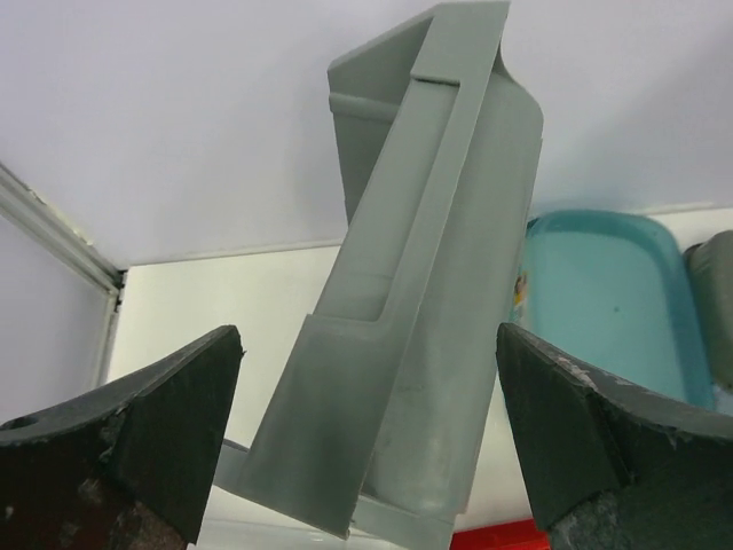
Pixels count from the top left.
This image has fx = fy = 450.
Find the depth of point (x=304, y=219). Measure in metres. 0.661 metres
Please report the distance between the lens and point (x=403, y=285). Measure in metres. 0.186 metres
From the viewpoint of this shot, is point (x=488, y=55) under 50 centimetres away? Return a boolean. true
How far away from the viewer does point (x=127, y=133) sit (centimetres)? 50.1 centimetres
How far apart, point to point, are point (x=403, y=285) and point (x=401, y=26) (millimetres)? 200 millimetres
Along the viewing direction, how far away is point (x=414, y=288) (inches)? 7.3 inches
